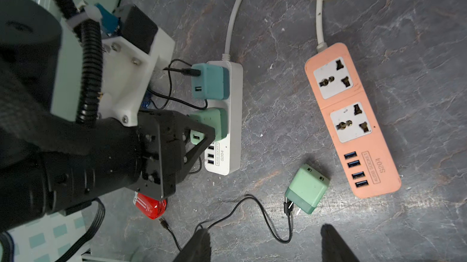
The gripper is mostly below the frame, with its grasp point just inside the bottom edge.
1. Would moving the gripper 0.09 m in its pointing direction leave it still before the loose mint adapter at pixel x=307, y=187? Yes or no?
Yes.
2. the orange power strip at pixel x=352, y=119 relative to the jaws, all three axes please
Use metres. Leave out the unit. Positive means right and up and forward.
0.096, 0.001, 0.140
3. What direction, left or right, puts the gripper in line with the white power strip at pixel x=233, y=113?
left
4. Relative to the TCP, is the loose mint adapter at pixel x=307, y=187 off to the right? Yes or no?
Yes.
5. Going 0.1 m along the direction the fingers point: short of the white power strip at pixel x=233, y=113 still? Yes or no?
Yes.
